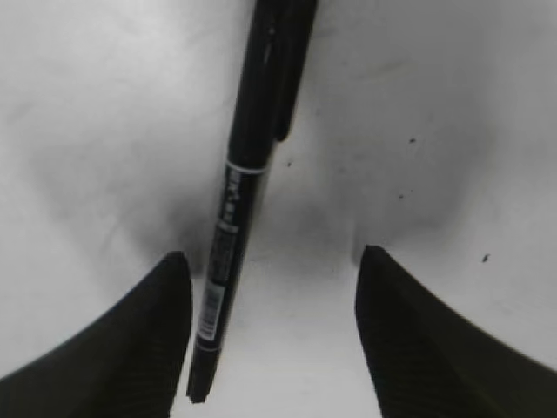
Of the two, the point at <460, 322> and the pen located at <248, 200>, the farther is the pen located at <248, 200>.
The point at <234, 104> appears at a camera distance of 10.7 cm.
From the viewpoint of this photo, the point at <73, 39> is 9.8 cm away.
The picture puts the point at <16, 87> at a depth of 10.2 cm.
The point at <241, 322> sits 14.1 cm from the camera.
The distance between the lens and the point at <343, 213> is 12.4 cm.
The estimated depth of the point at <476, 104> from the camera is 11.2 cm.
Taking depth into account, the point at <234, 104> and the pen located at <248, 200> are 2.5 cm apart.
